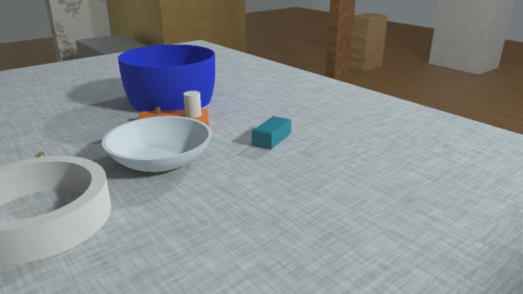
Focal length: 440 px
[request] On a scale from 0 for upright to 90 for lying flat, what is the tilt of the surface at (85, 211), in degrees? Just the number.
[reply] 0
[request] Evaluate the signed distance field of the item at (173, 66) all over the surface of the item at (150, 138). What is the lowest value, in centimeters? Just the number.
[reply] 6
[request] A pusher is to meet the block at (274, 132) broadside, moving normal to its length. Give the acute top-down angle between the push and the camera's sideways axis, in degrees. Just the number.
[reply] 29
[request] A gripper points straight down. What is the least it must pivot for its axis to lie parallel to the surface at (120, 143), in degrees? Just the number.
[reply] 41
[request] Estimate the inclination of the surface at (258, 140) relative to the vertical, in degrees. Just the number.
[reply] 0
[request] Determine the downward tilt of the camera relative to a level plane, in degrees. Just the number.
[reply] 25
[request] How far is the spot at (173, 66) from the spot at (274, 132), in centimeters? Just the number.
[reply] 13
